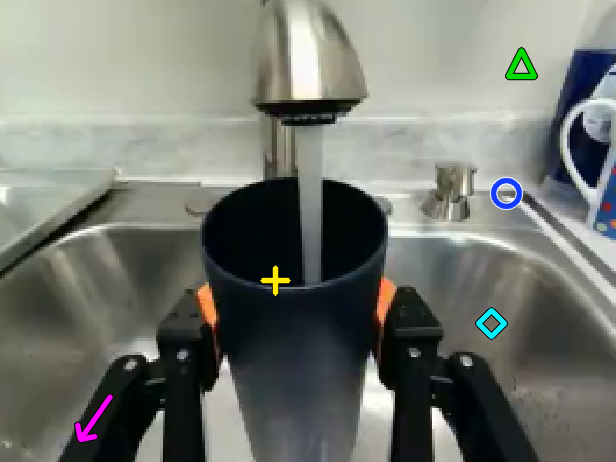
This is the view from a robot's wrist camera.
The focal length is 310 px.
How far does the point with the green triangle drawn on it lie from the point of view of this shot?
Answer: 37.8 cm
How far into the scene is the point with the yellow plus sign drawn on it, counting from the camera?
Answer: 17.8 cm
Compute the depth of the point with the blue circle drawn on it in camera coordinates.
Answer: 40.8 cm
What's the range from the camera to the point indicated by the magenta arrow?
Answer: 9.2 cm
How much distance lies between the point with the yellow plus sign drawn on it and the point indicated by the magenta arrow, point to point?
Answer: 10.7 cm
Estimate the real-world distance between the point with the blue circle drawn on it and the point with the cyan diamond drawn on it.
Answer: 17.3 cm
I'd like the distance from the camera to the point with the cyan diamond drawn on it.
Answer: 34.5 cm
